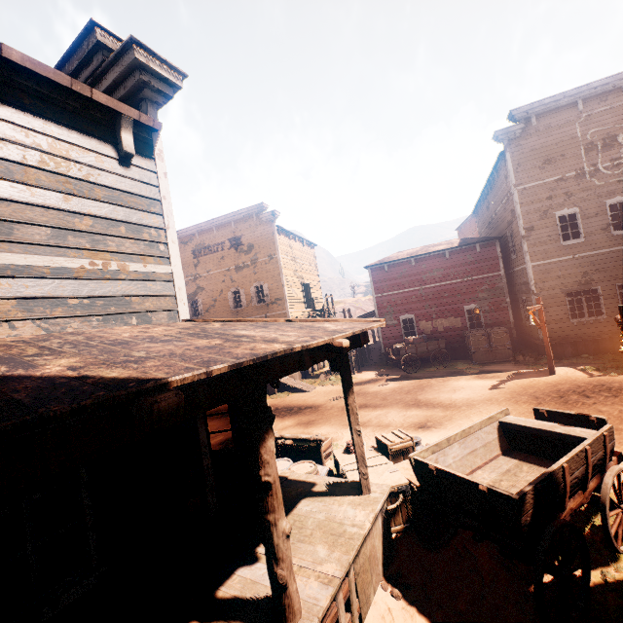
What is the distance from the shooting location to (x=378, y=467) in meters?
6.28

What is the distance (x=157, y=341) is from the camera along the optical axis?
300 cm

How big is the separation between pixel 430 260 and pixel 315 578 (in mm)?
19605

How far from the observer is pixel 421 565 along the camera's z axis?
4809mm

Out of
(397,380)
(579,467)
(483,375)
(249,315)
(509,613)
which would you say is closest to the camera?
(509,613)

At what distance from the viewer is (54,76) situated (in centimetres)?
346

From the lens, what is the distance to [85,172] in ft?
12.4

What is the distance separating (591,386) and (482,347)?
6.42 meters

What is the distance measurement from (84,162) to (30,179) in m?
0.67

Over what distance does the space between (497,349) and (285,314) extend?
43.4ft

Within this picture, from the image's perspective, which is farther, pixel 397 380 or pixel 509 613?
pixel 397 380

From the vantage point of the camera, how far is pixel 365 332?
533cm

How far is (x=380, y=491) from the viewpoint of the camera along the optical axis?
202 inches

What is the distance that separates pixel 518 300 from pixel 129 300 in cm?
2096

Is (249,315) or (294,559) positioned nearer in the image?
(294,559)

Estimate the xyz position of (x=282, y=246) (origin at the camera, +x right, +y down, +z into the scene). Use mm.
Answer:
(-2112, -4760, 22906)

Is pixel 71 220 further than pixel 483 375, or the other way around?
pixel 483 375

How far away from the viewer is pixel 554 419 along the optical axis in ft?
19.5

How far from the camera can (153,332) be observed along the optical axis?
3.51m

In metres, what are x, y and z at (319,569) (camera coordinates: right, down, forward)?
(0.10, 3.09, 3.72)

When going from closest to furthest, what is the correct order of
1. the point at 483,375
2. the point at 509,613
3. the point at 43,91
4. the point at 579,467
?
the point at 43,91 < the point at 509,613 < the point at 579,467 < the point at 483,375

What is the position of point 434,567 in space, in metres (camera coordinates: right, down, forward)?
(1.86, 3.86, 4.71)

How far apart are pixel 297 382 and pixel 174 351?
55.4ft
